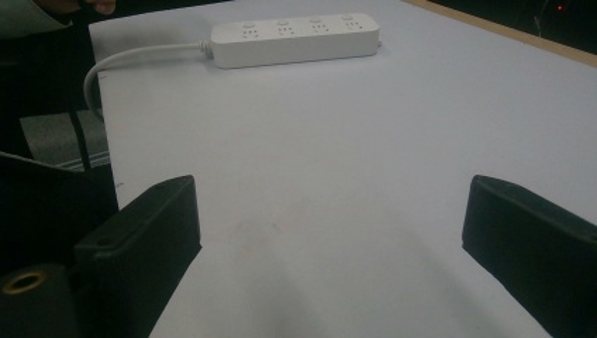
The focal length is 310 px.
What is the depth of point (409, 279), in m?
0.170
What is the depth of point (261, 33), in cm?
35.8
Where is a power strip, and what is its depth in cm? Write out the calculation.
Position in the image: (264, 42)
Opposite edges: (211, 47), (378, 32)
Size in the image = √((378 - 211)² + (47 - 32)²) = 168 px
Actual size ≈ 19.6 cm
Distance = focal length × actual size / size in the image = 310 × 19.6 / 168 = 36.2 cm
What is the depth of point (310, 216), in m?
0.203
